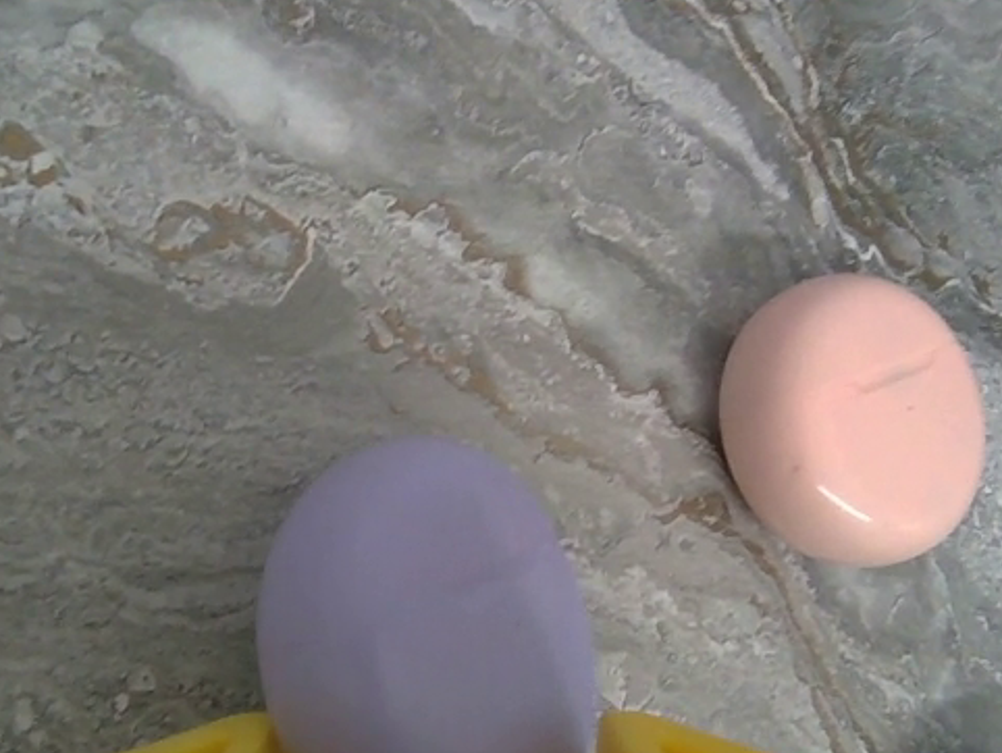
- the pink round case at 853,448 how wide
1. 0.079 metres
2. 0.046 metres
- 2
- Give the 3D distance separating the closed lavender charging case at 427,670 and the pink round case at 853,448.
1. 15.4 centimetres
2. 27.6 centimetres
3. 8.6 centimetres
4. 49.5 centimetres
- 3
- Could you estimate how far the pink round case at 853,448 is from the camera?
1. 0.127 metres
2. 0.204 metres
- 1
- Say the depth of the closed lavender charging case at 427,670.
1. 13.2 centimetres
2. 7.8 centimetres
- 2
